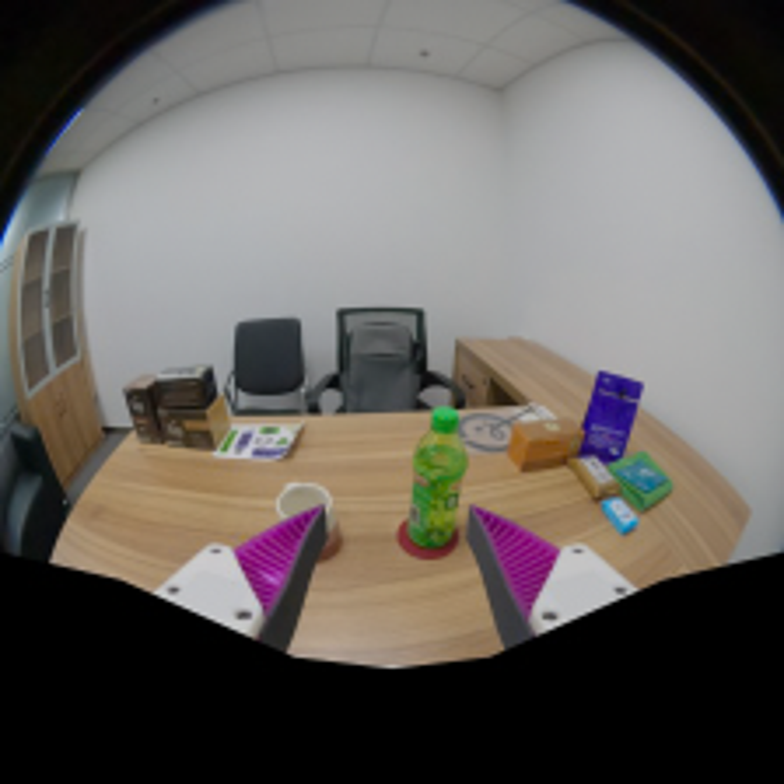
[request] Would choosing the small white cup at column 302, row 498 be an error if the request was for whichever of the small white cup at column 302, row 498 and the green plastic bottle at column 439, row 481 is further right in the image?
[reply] yes
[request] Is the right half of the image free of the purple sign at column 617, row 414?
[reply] no
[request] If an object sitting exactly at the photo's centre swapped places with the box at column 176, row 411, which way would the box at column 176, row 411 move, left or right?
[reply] right
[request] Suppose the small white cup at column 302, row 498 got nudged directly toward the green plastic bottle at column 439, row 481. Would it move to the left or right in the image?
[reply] right
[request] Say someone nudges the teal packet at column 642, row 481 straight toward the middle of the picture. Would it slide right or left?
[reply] left
